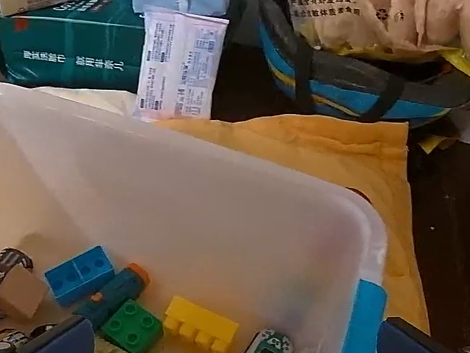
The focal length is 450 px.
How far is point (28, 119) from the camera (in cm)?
25.4
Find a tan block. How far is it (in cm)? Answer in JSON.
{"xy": [22, 290], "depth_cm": 28.7}
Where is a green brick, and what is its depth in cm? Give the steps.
Location: (131, 323)
Edge pixels: (113, 314), (153, 345)
Size in the image = sqrt((153 - 113)**2 + (345 - 314)**2) = 51 px
Real size ~ 3.4 cm
Distance = focal length * real size / size in the image = 450 * 3.4 / 51 = 30.0 cm
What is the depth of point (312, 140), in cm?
42.3
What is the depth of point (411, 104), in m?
0.366
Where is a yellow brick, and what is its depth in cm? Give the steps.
Location: (200, 326)
Edge pixels: (165, 312), (233, 343)
Size in the image = sqrt((233 - 165)**2 + (343 - 312)**2) = 75 px
Real size ~ 4.9 cm
Distance = focal length * real size / size in the image = 450 * 4.9 / 75 = 29.4 cm
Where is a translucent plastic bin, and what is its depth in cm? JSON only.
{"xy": [146, 136], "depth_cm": 23.3}
